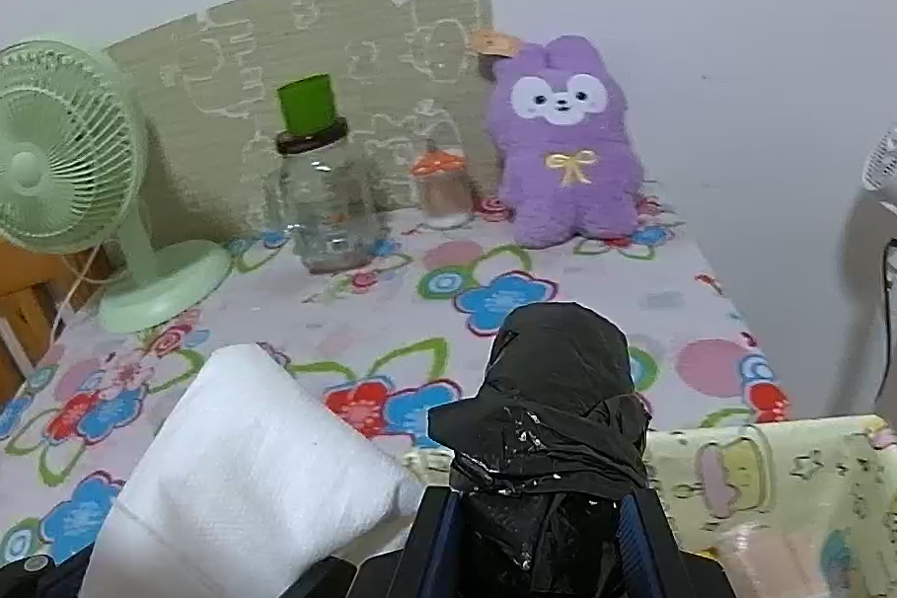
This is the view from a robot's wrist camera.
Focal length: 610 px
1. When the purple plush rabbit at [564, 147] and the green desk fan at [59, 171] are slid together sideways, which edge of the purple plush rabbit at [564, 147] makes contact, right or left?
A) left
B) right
A
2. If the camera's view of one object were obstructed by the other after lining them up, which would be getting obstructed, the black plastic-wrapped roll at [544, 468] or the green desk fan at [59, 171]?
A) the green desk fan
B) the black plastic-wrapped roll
A
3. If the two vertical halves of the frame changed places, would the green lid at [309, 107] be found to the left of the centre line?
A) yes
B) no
B
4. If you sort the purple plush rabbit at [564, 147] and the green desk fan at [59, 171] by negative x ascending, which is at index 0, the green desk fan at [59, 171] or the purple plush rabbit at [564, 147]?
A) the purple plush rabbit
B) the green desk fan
A
